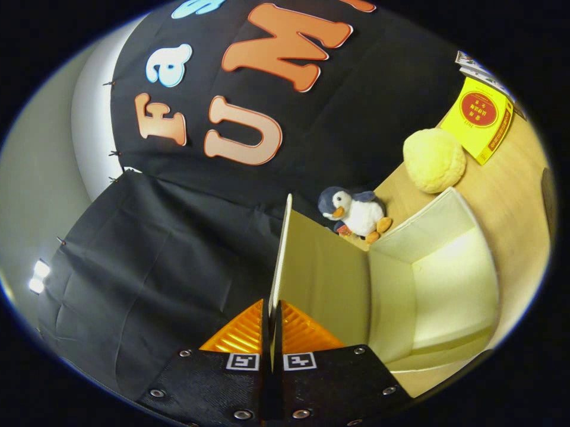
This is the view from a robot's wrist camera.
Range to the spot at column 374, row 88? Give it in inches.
16.2
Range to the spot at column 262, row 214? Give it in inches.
39.0
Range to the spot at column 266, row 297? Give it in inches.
31.2
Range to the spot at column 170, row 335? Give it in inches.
20.9
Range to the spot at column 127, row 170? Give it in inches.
34.2
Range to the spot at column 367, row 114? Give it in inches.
19.5
